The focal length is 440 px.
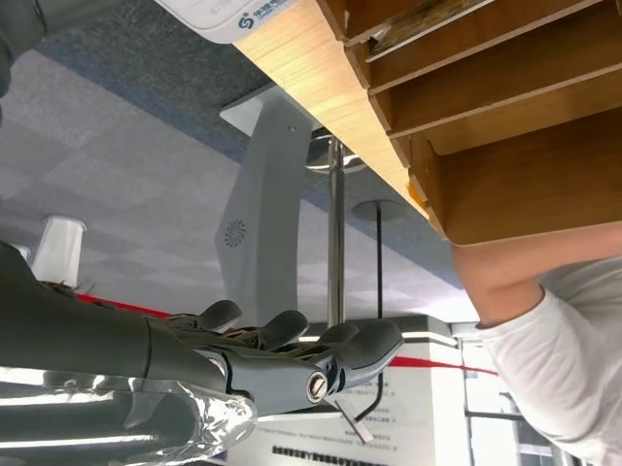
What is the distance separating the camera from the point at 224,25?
25.6 cm

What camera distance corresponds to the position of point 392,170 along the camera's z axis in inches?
18.80

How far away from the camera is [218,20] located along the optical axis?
0.252 meters

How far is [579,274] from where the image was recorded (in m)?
0.798

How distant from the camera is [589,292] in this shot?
77.8 cm

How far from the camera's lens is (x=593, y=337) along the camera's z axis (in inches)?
28.47

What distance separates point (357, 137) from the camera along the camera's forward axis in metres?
0.416

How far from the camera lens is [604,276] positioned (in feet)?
2.537

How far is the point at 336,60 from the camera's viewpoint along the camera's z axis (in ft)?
1.032

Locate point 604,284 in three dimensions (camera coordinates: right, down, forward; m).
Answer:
(0.491, 0.087, 0.769)
